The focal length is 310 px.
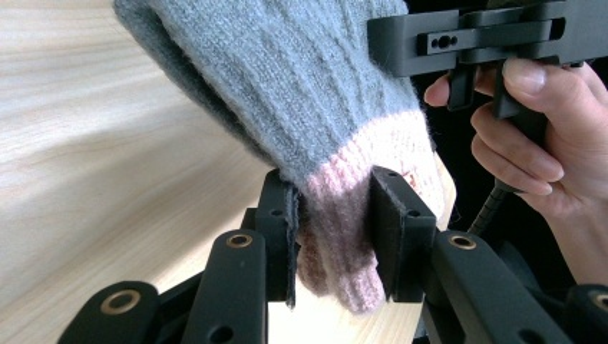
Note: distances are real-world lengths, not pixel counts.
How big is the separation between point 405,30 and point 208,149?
138 mm

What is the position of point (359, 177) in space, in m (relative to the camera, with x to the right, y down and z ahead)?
(0.016, 0.001, 0.092)

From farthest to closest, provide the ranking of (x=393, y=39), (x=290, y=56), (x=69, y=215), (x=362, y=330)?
(x=362, y=330) > (x=69, y=215) > (x=393, y=39) > (x=290, y=56)

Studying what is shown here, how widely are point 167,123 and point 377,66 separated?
132mm

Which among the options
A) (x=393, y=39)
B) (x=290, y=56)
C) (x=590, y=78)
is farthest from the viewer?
(x=590, y=78)

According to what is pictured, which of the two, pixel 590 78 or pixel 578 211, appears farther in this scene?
pixel 578 211

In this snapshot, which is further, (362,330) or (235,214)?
(362,330)

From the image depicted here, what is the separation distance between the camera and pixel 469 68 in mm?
167

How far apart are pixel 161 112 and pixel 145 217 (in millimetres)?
66

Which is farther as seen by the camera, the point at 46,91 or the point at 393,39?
the point at 46,91

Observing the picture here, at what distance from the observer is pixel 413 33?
0.402ft

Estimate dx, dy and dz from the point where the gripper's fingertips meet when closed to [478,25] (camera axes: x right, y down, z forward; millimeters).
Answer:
(61, -67, 12)

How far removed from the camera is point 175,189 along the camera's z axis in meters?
0.181

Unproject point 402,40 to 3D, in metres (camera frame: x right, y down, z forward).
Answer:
(0.039, -0.052, 0.122)

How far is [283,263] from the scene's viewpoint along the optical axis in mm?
75

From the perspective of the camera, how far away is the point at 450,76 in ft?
0.551

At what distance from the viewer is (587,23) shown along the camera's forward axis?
0.413 ft

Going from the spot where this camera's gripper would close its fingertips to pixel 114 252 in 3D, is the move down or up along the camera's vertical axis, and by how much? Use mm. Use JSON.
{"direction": "down", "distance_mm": 32}

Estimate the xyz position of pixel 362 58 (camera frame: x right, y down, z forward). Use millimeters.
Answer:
(22, -43, 118)

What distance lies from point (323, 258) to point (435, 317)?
0.035 meters

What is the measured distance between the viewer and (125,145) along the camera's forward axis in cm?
17.0

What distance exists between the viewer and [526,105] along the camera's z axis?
14.5 centimetres

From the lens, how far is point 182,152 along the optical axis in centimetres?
19.2

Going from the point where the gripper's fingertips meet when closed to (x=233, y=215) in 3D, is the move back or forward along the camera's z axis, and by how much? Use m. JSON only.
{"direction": "forward", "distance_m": 0.086}

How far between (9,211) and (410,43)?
7.09 inches

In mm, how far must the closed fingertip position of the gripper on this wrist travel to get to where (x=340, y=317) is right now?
155
